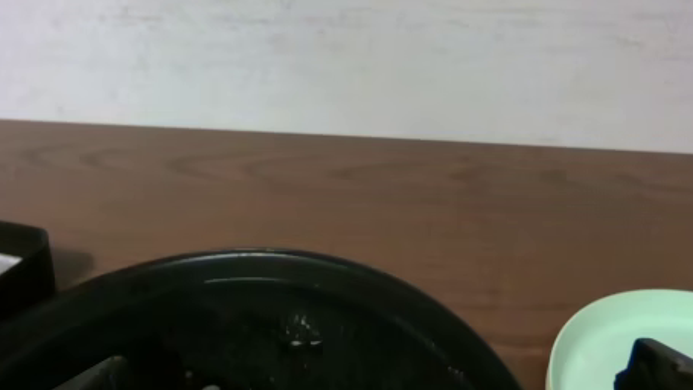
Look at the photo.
- distance from camera to the spot at (483, 296): 361 millimetres
- the spot at (200, 47) observed depth: 602 millimetres
- the spot at (344, 78) z-depth: 597 millimetres
